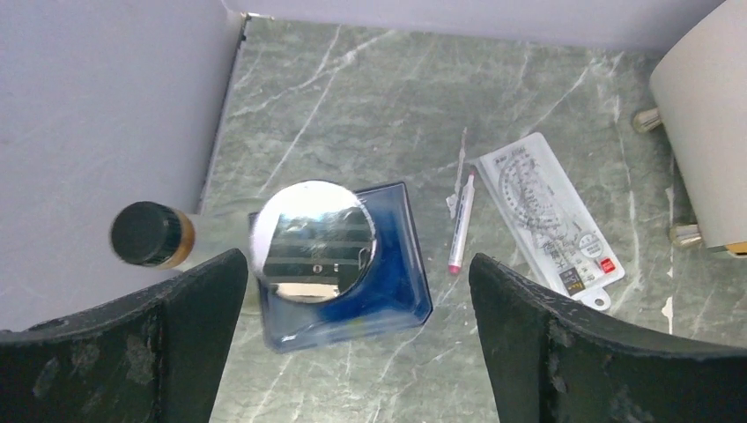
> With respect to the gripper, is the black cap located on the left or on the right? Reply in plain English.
Easy: left.
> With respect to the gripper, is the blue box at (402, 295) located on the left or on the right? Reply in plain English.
Easy: right.
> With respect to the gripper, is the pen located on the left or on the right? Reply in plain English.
Easy: right.
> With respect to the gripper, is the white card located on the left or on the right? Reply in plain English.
Easy: right.
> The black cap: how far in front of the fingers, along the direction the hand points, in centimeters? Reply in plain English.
Roughly 1.4 cm ahead of the tips.
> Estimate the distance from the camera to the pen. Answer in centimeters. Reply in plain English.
Roughly 39.8 cm.
